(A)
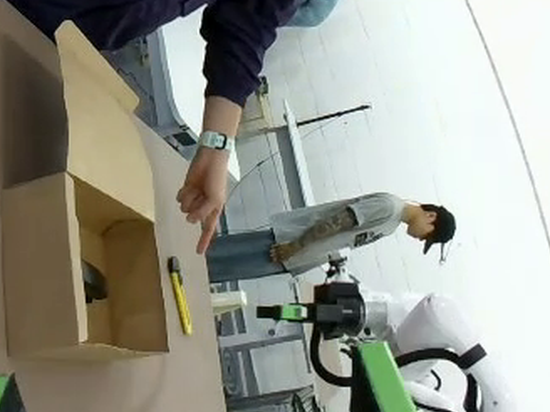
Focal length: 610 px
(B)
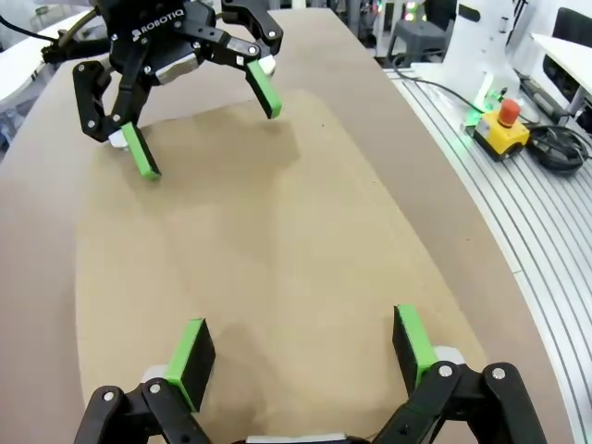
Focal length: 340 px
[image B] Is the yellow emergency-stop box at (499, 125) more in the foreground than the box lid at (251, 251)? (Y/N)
N
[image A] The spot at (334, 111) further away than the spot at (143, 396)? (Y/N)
Y
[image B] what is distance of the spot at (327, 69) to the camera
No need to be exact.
I'd say 44 cm.
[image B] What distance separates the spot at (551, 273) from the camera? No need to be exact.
It's roughly 40 cm from the lens.
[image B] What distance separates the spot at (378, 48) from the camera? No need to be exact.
About 215 cm from the camera.
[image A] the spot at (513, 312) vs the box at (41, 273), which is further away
The more distant is the spot at (513, 312).
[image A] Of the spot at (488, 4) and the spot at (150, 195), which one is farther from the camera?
the spot at (488, 4)
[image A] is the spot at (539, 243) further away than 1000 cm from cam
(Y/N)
N
